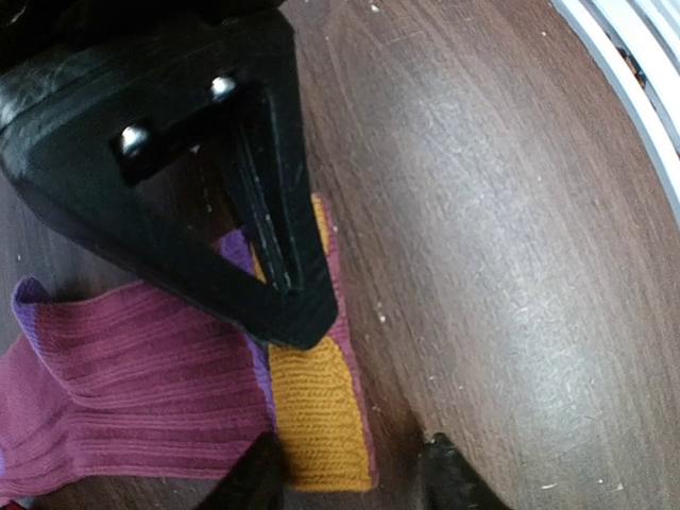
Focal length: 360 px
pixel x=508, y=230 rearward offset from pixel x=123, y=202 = 5.3 cm.
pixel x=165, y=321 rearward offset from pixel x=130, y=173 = 5.5 cm.
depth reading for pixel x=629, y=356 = 9.4 cm.
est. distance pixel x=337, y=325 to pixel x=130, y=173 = 6.6 cm.
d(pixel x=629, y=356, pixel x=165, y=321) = 16.0 cm.
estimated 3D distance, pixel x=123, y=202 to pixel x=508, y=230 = 10.1 cm.
